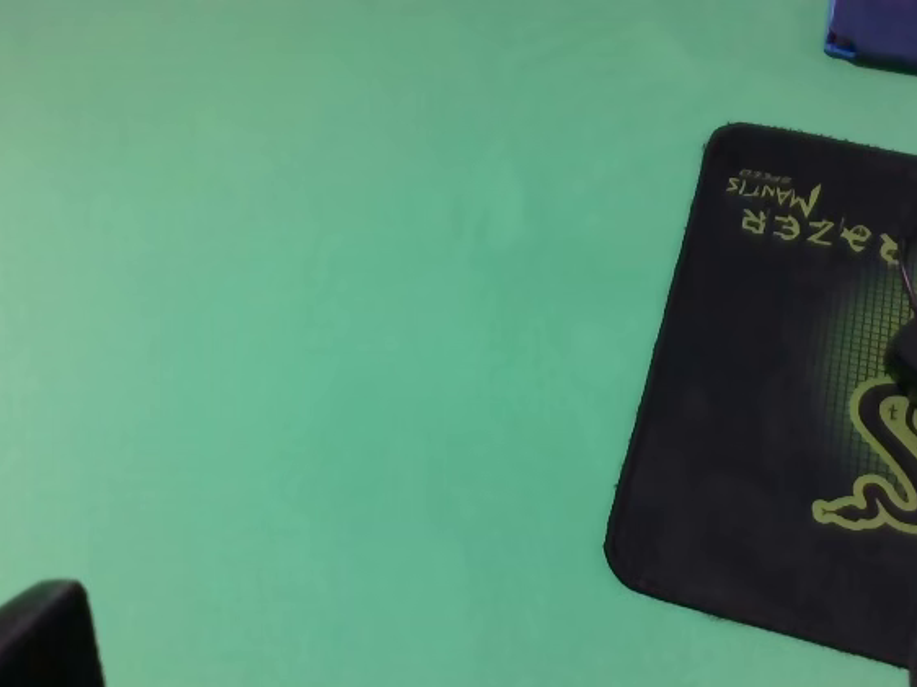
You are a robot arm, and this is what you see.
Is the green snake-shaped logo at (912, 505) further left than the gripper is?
No.
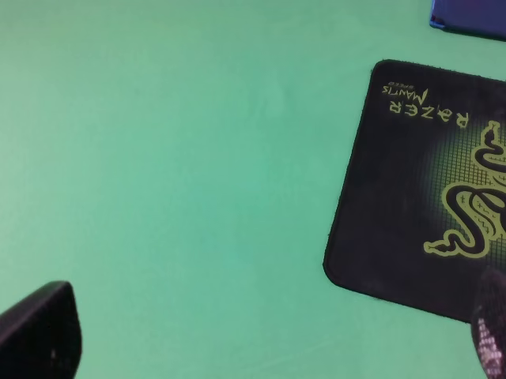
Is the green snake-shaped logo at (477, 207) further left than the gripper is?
No.
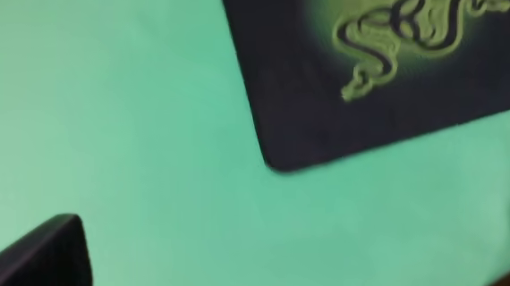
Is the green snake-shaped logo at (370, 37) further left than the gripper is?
No.
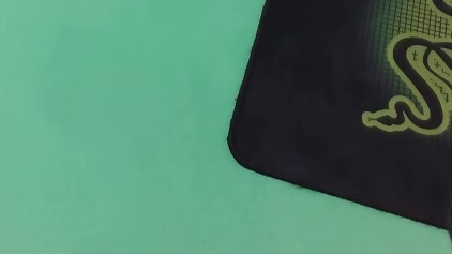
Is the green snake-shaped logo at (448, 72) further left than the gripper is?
No.
